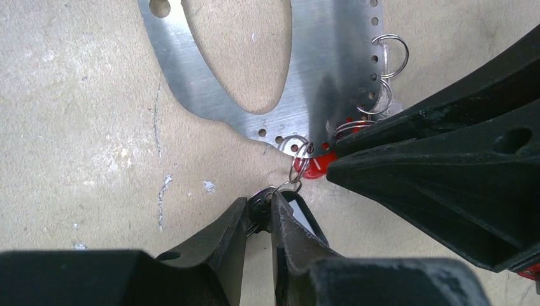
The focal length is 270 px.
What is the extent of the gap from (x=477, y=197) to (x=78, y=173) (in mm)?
173

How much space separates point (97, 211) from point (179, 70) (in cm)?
8.1

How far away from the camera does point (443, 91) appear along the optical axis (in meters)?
0.110

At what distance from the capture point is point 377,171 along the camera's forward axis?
11.6cm

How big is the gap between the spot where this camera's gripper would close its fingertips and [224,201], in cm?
1.9

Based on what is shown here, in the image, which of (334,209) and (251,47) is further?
(334,209)

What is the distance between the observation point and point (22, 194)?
12.7cm

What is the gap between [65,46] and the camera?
122mm

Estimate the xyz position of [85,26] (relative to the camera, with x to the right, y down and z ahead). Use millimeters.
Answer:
(-86, -59, 123)

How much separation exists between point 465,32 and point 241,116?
147mm

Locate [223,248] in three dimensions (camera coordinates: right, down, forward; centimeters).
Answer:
(-1.4, 2.7, 7.9)

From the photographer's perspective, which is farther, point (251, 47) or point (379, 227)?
point (379, 227)

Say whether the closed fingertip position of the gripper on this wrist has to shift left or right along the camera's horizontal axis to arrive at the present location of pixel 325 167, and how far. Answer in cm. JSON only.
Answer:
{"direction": "right", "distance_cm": 3.7}

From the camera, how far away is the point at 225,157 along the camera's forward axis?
14.5 centimetres

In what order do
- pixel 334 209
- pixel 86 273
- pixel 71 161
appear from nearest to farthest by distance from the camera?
pixel 86 273, pixel 71 161, pixel 334 209

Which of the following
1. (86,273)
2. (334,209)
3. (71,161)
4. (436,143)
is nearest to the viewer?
(86,273)

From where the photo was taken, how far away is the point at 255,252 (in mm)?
156

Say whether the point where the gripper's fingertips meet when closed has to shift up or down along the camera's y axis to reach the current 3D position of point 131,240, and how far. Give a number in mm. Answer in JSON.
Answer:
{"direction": "down", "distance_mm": 19}

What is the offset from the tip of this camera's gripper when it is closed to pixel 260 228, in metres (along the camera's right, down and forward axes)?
(0.000, 0.015, 0.003)

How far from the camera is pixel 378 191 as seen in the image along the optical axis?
126mm

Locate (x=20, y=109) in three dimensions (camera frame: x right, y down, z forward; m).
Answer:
(-0.114, -0.021, 0.122)

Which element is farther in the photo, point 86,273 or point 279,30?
point 279,30

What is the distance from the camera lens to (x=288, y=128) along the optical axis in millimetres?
148

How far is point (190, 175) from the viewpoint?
0.143 metres

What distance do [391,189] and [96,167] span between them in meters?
0.139

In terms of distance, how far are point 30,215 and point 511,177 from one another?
197 millimetres

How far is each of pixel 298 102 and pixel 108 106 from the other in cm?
9.4
